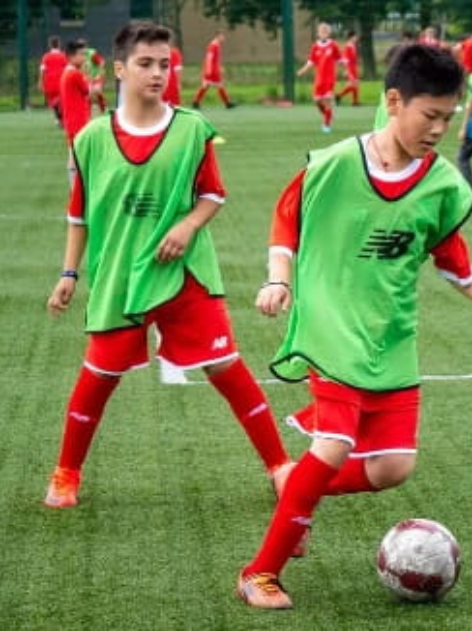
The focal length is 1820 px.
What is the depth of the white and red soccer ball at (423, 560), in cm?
583.2
